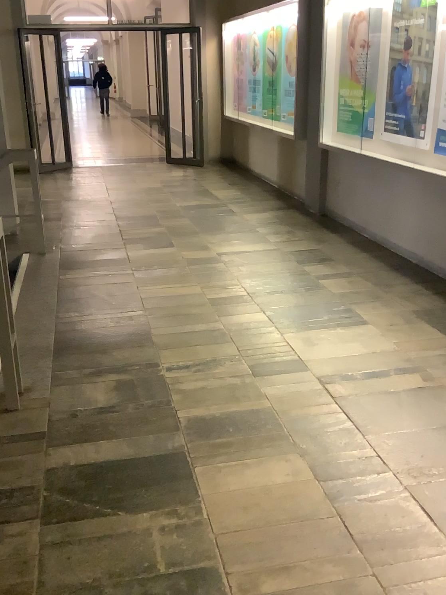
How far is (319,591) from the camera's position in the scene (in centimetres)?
195

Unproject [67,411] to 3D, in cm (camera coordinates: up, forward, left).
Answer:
(-54, 299, 73)

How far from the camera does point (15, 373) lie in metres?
3.32

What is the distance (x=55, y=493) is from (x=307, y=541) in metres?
0.95

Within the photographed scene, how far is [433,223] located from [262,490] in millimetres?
2936

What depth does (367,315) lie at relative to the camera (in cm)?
408

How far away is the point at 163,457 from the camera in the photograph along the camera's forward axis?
264cm

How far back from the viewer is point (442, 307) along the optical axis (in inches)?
168

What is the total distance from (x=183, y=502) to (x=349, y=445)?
0.76m

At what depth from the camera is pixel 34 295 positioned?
4555 mm

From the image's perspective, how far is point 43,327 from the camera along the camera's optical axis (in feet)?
13.0

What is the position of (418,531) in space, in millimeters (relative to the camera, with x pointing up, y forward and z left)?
(-792, 2182, -658)

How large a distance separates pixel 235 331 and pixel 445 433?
4.84 ft

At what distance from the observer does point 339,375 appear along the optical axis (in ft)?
10.9

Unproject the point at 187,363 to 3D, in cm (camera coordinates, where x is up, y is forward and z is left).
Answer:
(-36, 348, 20)

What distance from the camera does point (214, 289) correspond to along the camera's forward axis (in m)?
4.60

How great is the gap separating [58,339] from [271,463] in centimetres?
173
